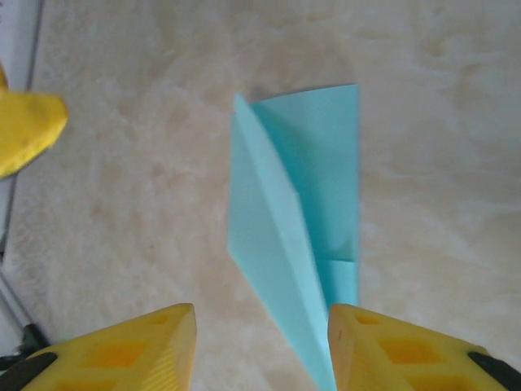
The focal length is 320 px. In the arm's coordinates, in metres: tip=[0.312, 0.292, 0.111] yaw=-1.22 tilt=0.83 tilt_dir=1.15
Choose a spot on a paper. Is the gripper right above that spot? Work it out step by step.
Paper: at (294, 207)
Going straight down, the gripper lands at: (375, 277)
Offset right in the picture ≈ -0.045 m
Offset up in the picture ≈ 0.039 m
Picture right, in the arm's axes = (cos(yaw), sin(yaw)) = (cos(-1.22), sin(-1.22)) = (0.344, -0.939)
Picture up, in the arm's axes = (-sin(yaw), cos(yaw)) = (0.939, 0.344)
Move = offset right × picture right + offset up × picture up = -0.045 × (0.344, -0.939) + 0.039 × (0.939, 0.344) = (0.021, 0.056) m
Target = tip + move = (0.312, 0.292) + (0.021, 0.056) = (0.333, 0.348) m
Length of the move = √(0.021² + 0.056²) = 0.060 m
Lined up (within 0.02 m)? 0.060 ≥ 0.02, so no
